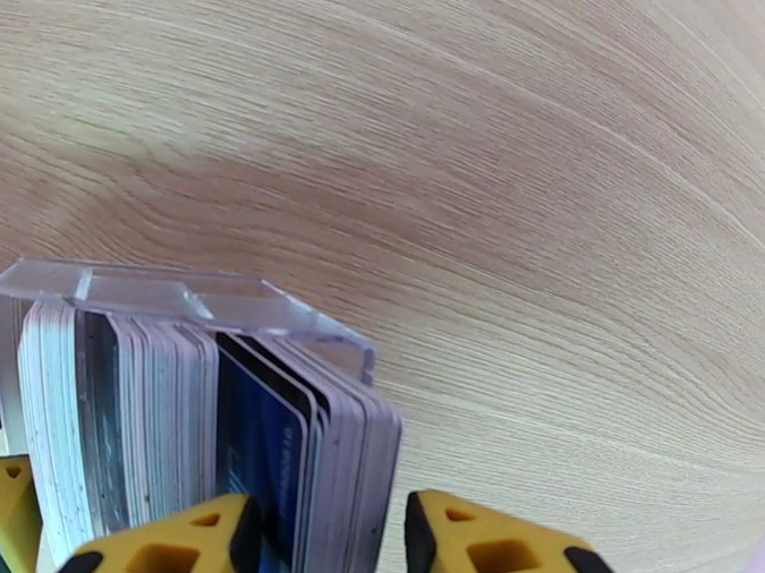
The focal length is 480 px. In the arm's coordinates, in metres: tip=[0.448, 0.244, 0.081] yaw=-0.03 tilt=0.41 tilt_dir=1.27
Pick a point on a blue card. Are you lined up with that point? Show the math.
Blue card: pixel (262, 413)
Where the gripper would land: (338, 513)
Offset right in the image ~ -0.015 m
Offset up in the image ~ 0.024 m
Image right, in the arm's axes = (cos(yaw), sin(yaw)) = (cos(-0.03), sin(-0.03)) = (1.000, -0.030)
Image up, in the arm's axes = (-sin(yaw), cos(yaw)) = (0.030, 1.000)
Move = offset right * image right + offset up * image up = -0.015 * (1.000, -0.030) + 0.024 * (0.030, 1.000) = (-0.014, 0.024) m
New position = tip + move = (0.448, 0.244) + (-0.014, 0.024) = (0.434, 0.268) m
Length of the move = sqrt((-0.014)**2 + 0.024**2) = 0.028 m
Lined up (within 0.02 m)? 0.028 >= 0.02, so no
